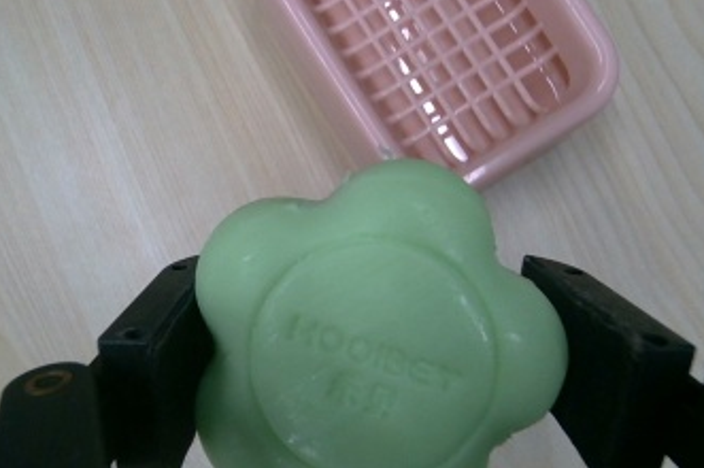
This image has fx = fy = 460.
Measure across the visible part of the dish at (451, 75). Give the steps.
True size: about 8.8 cm
Edge pixels: (334, 90), (613, 90)
Apparent size = 613 - 334 = 279 px
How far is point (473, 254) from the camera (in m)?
0.07
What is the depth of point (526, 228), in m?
0.17
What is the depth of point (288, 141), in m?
0.18
